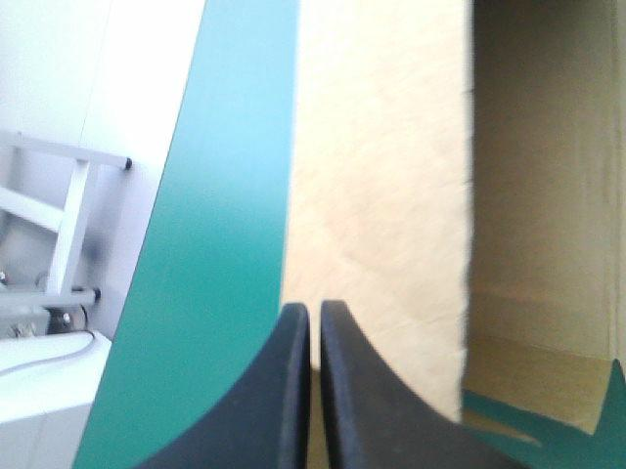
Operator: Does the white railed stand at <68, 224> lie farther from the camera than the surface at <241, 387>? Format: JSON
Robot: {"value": true}
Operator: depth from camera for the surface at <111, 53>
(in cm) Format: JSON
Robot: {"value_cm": 133.4}
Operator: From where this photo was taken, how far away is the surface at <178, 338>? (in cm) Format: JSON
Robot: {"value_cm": 53.0}
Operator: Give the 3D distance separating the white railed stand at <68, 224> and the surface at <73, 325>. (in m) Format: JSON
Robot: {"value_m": 0.287}
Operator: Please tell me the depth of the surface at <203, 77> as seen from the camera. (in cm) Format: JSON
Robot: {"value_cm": 55.0}
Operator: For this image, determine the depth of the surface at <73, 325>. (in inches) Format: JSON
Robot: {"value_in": 51.2}
